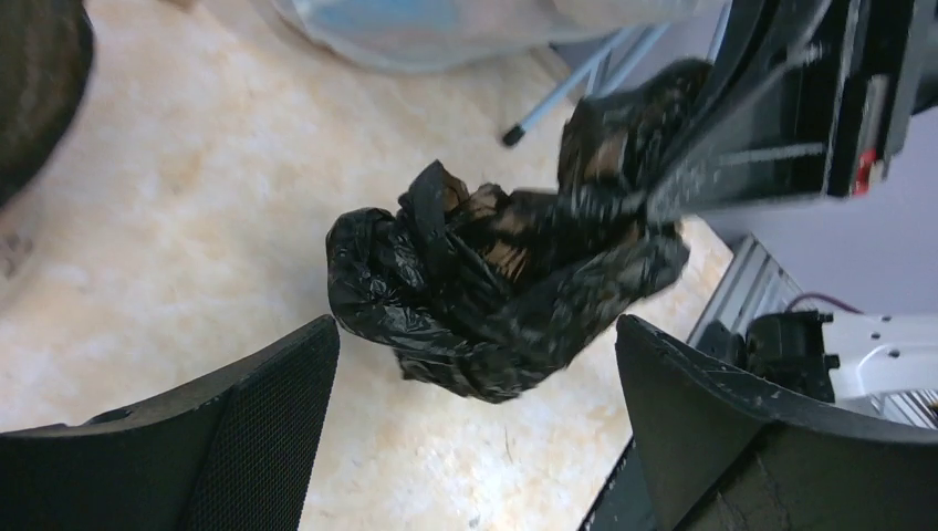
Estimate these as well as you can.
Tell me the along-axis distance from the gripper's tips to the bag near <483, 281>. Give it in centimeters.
5.2 cm

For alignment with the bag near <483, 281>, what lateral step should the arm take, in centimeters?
0.3 cm to the right

